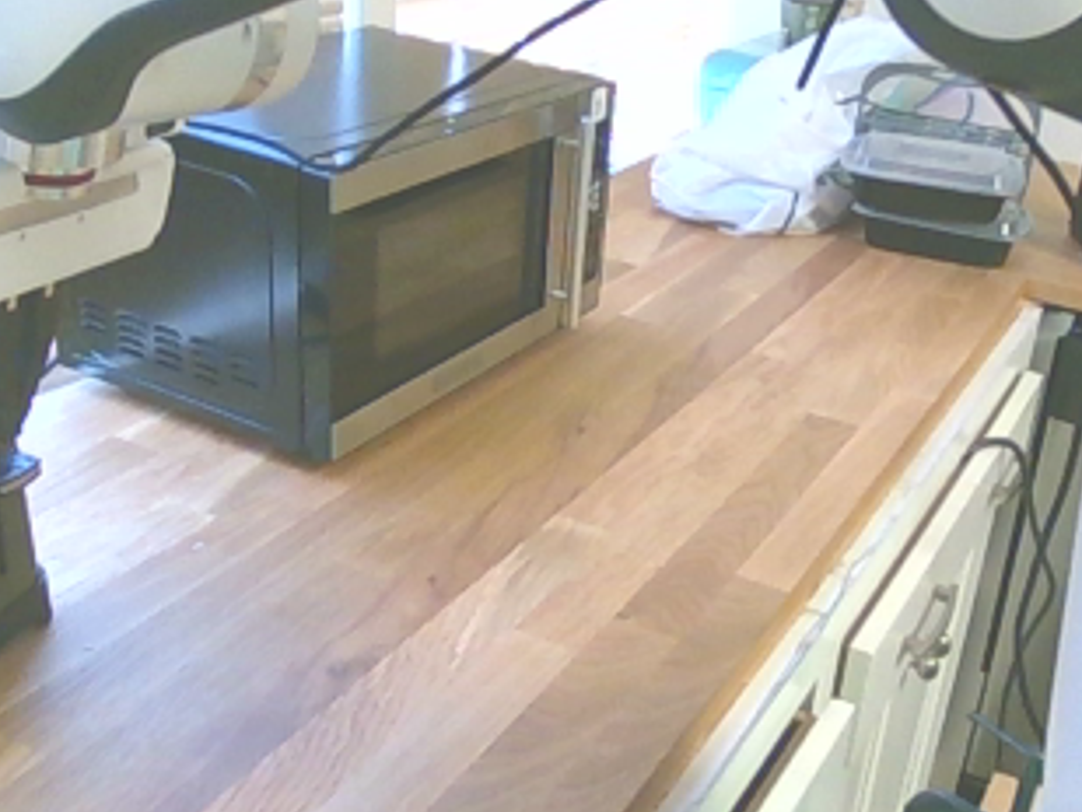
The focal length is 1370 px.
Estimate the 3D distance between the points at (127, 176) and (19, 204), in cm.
8.4
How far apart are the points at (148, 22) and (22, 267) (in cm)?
24.6
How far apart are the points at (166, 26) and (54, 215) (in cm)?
24.1
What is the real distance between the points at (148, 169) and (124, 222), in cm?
3.3
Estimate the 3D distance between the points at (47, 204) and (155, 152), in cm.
7.2
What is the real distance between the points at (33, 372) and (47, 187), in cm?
12.6
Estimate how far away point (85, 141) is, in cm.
67.2
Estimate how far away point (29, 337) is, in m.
0.745
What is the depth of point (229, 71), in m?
0.601
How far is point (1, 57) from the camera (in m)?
0.523
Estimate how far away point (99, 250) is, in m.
0.759
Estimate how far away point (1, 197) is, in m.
0.668
